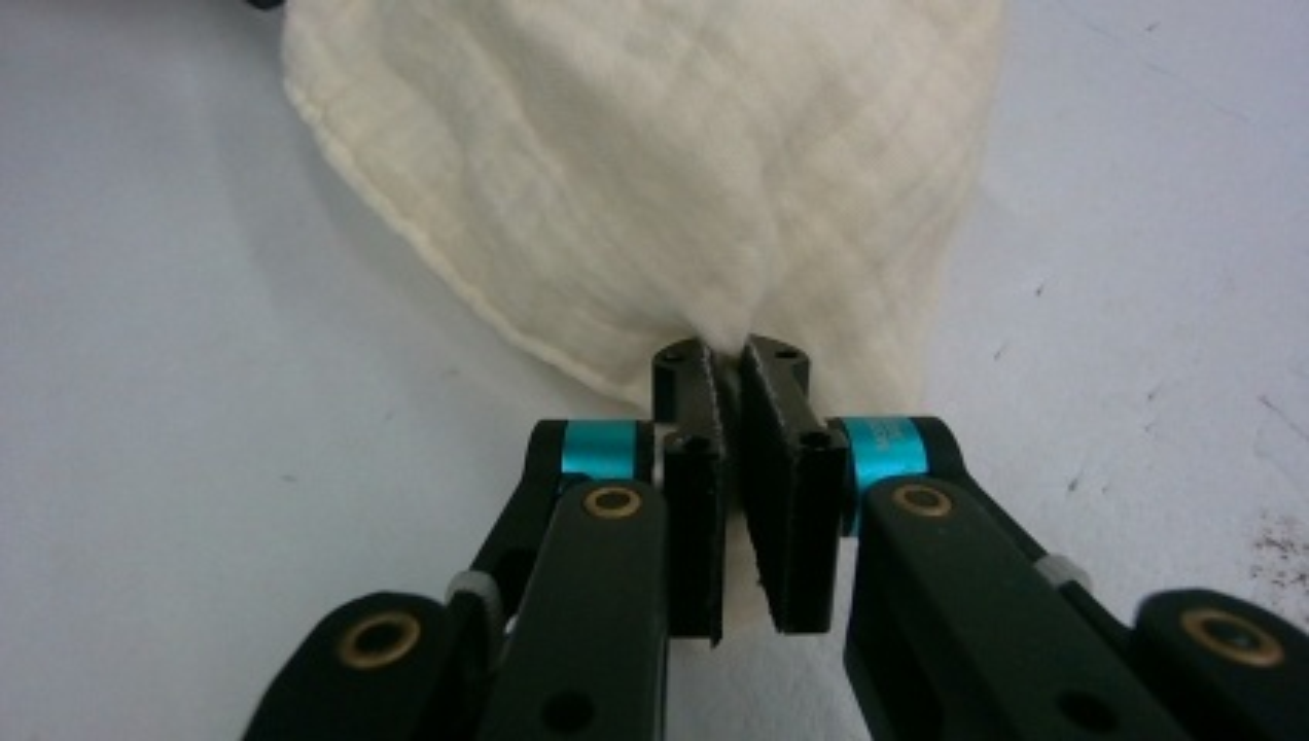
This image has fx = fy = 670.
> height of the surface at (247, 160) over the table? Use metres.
0.000 m
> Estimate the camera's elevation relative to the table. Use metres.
0.116 m
